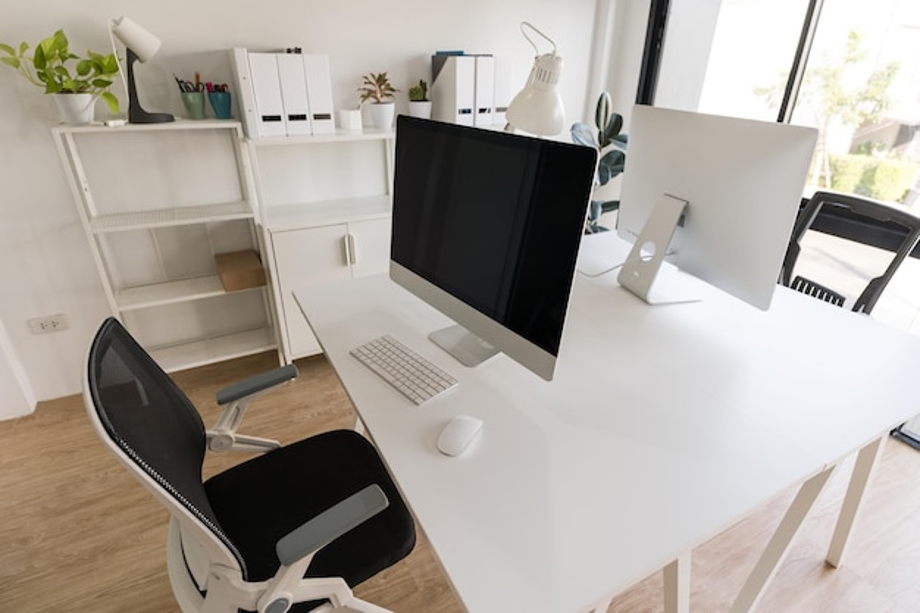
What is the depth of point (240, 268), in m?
2.336
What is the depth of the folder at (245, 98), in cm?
205.5
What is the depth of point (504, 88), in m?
2.525
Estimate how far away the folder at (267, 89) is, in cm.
208.6
